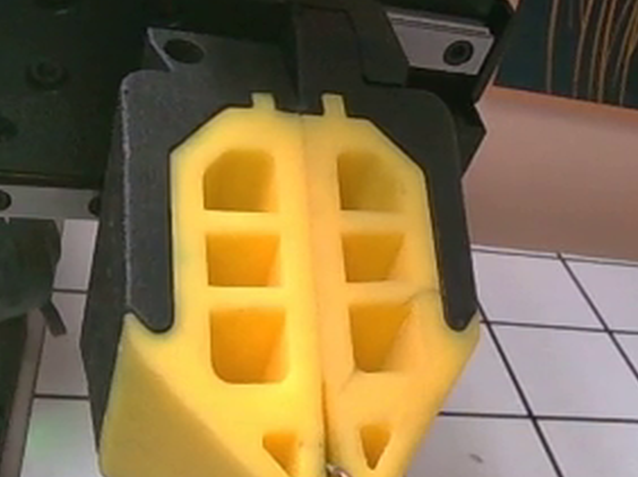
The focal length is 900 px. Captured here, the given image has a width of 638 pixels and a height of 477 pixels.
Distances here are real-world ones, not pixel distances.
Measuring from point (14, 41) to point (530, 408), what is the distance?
48.2 cm

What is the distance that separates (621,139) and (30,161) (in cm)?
70.5

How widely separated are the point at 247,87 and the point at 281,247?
2.8 cm

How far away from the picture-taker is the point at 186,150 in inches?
4.84

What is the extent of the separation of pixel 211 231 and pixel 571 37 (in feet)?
2.20

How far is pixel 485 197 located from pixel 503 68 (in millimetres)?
117

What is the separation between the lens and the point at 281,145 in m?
0.13

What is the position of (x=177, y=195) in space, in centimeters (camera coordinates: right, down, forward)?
(-1.8, -0.6, 11.9)

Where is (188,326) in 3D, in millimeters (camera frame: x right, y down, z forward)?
(-16, 11, 112)

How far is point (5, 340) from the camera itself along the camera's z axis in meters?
0.45

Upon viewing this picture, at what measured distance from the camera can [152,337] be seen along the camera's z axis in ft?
0.36

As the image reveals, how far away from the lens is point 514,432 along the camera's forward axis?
1.763 ft

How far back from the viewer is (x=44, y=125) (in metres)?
0.15

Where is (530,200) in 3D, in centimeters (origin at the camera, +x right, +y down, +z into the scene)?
(19.1, -3.4, 79.7)

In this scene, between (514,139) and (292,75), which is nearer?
(292,75)

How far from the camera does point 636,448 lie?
21.53 inches

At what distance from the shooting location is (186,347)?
11.1cm

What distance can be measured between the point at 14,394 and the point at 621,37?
1.789 ft

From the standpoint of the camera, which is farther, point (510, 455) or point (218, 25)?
point (510, 455)

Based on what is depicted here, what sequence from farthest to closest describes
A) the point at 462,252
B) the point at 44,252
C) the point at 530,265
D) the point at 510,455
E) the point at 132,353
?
the point at 530,265 → the point at 510,455 → the point at 44,252 → the point at 462,252 → the point at 132,353

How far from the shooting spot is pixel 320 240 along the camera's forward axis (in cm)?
12.4

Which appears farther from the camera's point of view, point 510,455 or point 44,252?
point 510,455

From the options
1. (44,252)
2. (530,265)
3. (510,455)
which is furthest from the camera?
(530,265)
